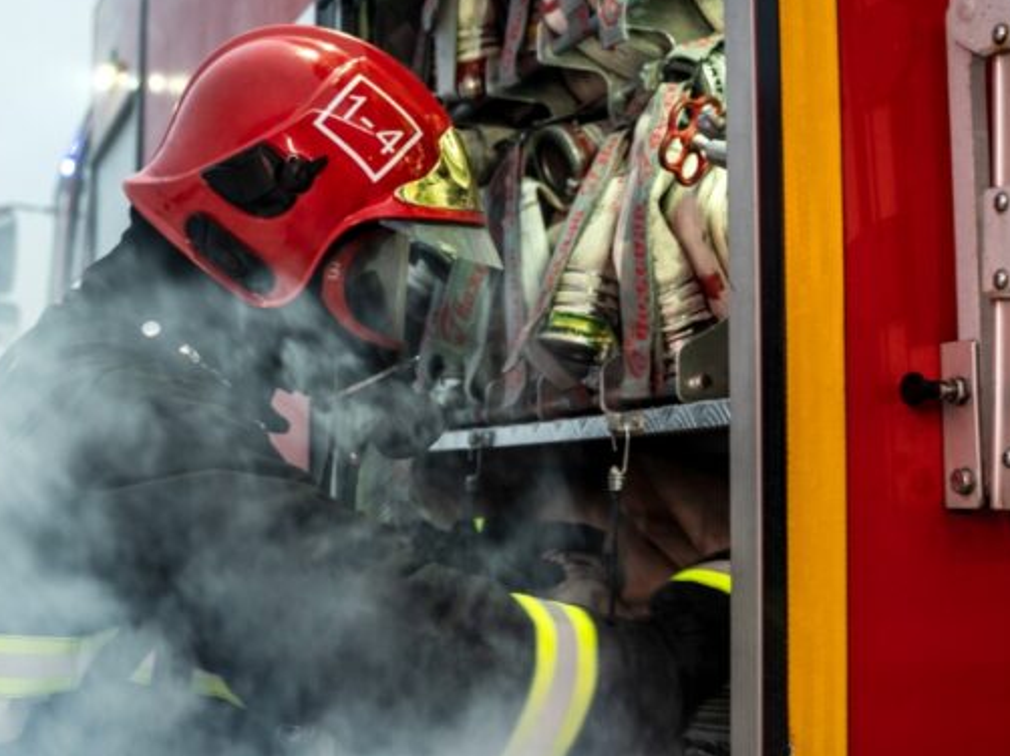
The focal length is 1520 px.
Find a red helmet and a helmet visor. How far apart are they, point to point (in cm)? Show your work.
Red helmet: pixel (304, 167), depth ≈ 125.4 cm
Helmet visor: pixel (399, 278), depth ≈ 132.2 cm
Offset in the image plane ≈ 11.5 cm
Depth offset = 132.2 - 125.4 = 6.8 cm
Total distance = √(offset in the image plane² + depth offset²) = √(11.5² + 6.8²) = 13.4 cm
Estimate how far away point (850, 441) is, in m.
0.926
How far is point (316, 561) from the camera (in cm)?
102.9
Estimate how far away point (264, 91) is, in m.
1.272
